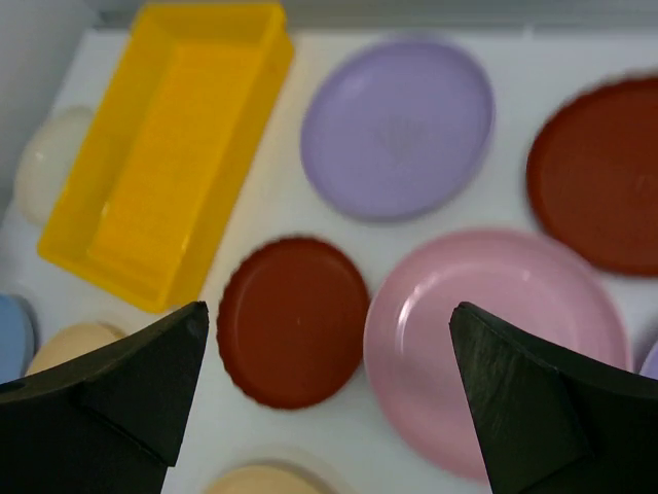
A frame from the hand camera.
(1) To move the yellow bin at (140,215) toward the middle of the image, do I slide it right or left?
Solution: right
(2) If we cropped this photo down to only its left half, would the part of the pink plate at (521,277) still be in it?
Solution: no
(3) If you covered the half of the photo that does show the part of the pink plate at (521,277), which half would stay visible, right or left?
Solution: left
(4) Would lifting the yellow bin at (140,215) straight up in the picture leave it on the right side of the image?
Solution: no
